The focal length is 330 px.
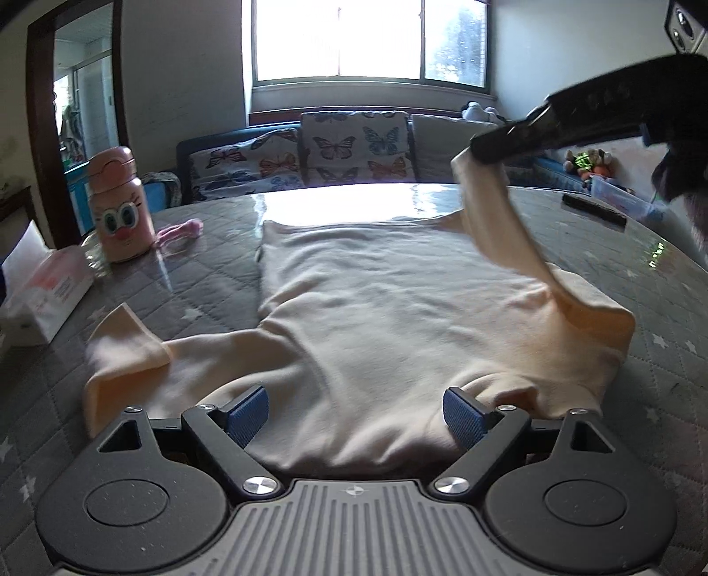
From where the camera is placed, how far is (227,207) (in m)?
0.523

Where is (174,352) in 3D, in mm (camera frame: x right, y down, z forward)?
(-137, 30, 218)

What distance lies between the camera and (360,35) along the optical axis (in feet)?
6.662

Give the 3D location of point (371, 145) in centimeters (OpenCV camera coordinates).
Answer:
(7.6, -93.2, 168.5)

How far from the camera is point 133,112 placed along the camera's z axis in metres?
1.413

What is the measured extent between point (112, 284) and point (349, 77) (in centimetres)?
269.2

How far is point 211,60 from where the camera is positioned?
1.392 metres

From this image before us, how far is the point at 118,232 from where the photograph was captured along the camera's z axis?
33.9cm

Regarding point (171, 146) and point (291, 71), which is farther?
point (291, 71)

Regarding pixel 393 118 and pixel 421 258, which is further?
pixel 393 118

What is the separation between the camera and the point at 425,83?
7.676 ft

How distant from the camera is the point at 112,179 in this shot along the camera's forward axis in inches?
11.98

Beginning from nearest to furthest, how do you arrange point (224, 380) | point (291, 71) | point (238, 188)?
point (224, 380)
point (238, 188)
point (291, 71)

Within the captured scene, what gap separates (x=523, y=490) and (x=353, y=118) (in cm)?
192.8

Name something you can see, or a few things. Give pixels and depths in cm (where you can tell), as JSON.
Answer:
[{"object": "black remote", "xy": [593, 210], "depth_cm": 56.5}, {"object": "tissue box", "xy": [44, 293]}, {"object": "pink strap", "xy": [182, 231], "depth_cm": 39.6}, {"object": "grey quilted table", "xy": [213, 293], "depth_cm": 30.3}]

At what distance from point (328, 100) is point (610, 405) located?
2.690 metres

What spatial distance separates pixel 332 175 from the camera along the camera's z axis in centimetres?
170.4

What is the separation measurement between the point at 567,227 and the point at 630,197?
1317 mm
